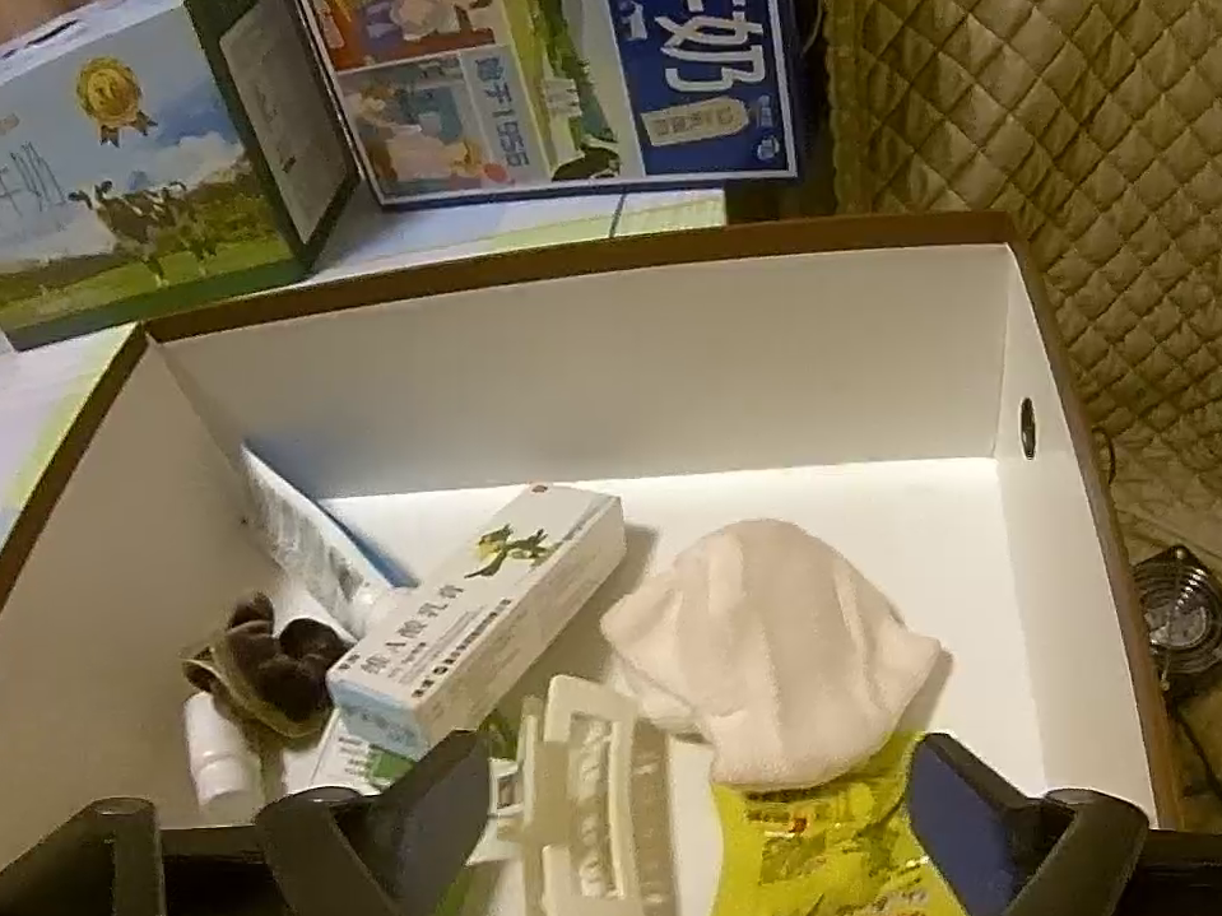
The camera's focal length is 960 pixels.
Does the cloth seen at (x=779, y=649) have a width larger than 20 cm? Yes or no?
no

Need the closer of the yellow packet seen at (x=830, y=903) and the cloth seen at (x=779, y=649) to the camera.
The yellow packet, it seems.

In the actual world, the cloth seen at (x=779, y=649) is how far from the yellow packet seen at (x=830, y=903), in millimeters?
Estimated: 78 mm.

